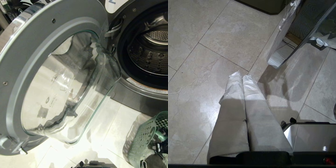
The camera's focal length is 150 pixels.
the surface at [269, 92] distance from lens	82.7 centimeters.
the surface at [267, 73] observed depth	85.4 centimeters.
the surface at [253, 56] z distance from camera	86.6 centimeters.
